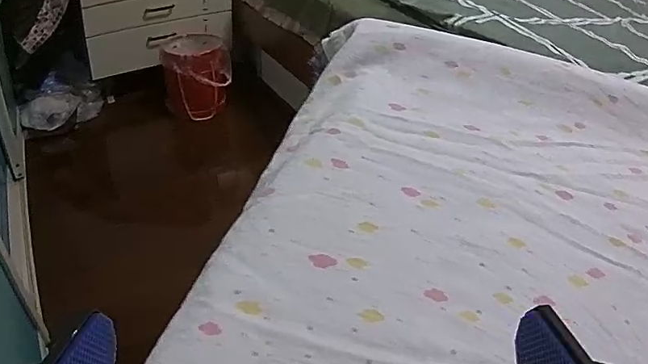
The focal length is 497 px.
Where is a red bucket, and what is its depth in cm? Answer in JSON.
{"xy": [195, 74], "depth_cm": 168.6}
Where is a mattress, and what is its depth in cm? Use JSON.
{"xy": [475, 293], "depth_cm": 19.7}
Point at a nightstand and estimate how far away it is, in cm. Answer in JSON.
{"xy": [152, 15], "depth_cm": 168.6}
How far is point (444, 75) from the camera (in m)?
0.344
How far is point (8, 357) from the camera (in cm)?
67.8
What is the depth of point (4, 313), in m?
0.732
